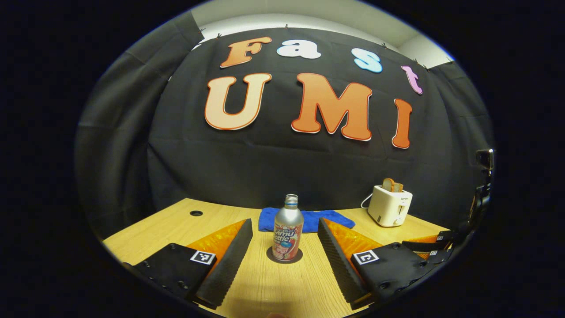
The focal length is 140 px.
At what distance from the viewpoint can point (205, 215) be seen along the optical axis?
40.3 centimetres

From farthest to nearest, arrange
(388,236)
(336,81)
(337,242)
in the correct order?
1. (336,81)
2. (388,236)
3. (337,242)

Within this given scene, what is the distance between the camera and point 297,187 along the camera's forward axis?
54.2 centimetres

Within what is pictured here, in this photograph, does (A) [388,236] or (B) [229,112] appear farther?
(B) [229,112]

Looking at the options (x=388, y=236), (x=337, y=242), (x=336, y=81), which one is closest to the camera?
(x=337, y=242)

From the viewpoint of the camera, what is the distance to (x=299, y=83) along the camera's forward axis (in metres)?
0.49

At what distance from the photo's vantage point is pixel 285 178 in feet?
1.74

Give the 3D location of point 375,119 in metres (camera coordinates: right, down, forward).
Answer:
(0.438, -0.224, 0.534)

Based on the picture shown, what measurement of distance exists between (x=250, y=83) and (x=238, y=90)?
5.9cm

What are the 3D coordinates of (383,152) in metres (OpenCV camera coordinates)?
(0.504, -0.050, 0.574)

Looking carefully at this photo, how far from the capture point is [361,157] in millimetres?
560

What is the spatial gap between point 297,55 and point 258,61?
0.617 feet

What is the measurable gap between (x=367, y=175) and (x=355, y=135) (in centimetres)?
23.2

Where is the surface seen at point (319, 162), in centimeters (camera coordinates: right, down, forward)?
(14.3, 0.4, 53.4)

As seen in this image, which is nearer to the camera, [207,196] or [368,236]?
[368,236]

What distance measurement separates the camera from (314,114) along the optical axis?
19.63 inches

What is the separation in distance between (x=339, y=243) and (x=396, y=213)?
1.577 ft

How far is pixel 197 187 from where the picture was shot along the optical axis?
0.52 m

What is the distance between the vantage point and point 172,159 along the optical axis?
497 millimetres

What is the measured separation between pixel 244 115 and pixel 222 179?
11.52 inches

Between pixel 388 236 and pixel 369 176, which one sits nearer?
pixel 388 236

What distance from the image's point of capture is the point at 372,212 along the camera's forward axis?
0.49 metres

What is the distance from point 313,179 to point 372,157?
0.32 meters
